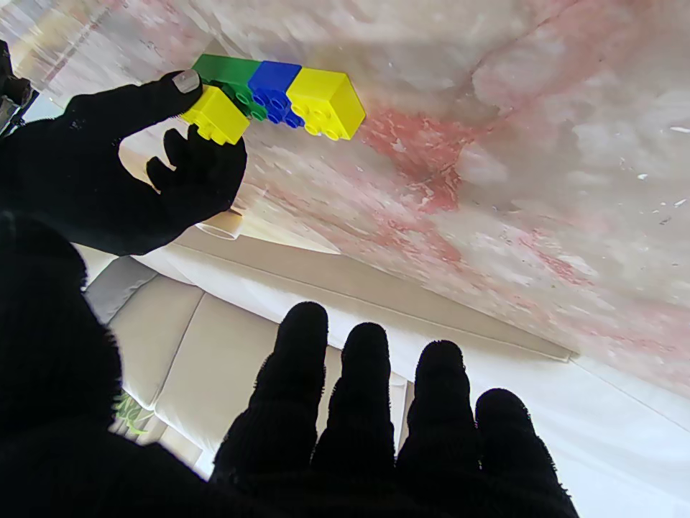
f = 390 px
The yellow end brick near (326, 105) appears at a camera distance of 21cm.
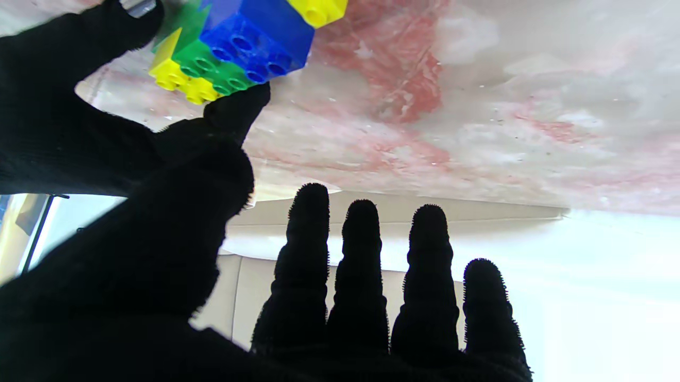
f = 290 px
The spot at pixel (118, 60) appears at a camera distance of 23cm.
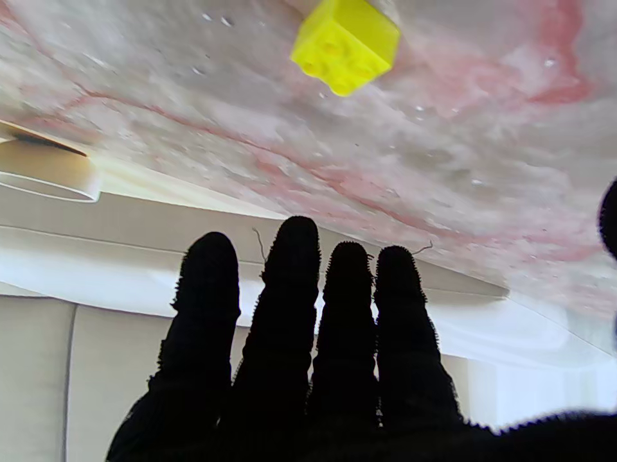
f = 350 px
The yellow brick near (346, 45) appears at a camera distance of 14cm.
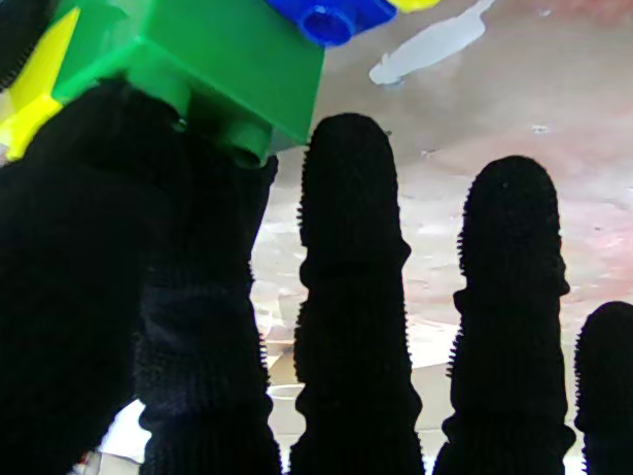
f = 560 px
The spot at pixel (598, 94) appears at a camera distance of 14cm.
